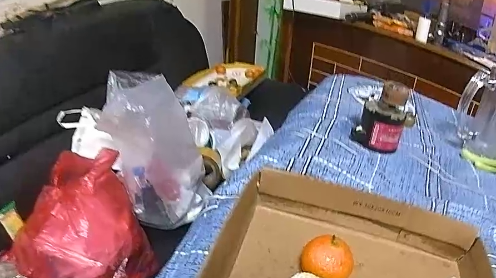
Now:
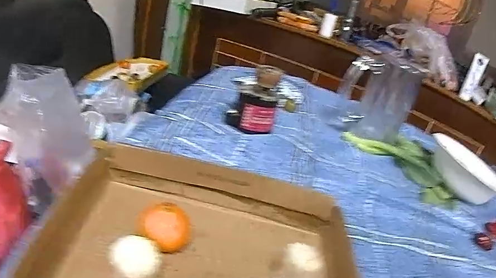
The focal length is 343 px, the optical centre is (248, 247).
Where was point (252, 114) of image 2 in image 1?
[381, 132]
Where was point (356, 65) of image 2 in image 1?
[474, 82]
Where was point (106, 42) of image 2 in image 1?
[200, 48]
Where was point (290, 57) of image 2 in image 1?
[390, 63]
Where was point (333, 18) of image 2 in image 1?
[427, 22]
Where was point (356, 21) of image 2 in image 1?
[449, 25]
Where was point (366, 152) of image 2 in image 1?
[484, 171]
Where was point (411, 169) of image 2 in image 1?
out of view
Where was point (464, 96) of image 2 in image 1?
out of view
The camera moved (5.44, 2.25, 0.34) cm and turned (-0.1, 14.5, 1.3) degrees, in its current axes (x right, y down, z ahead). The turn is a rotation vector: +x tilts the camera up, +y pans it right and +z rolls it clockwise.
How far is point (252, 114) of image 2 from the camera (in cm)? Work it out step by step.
Same point in image 1: (381, 132)
Lens distortion: too large to triangulate
Depth by eye ~ 41.2 cm
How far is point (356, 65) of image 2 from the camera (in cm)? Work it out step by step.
Same point in image 1: (474, 82)
Lens distortion: too large to triangulate
Depth by eye ~ 42.0 cm
